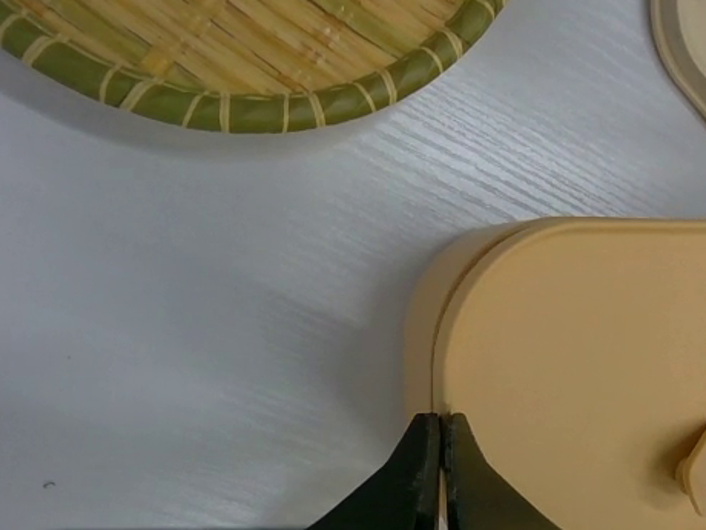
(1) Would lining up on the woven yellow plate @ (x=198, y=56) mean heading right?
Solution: no
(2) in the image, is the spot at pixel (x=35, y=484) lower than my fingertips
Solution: yes
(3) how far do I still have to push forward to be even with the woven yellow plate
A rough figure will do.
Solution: 3 inches
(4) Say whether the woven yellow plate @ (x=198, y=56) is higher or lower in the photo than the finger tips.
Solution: higher
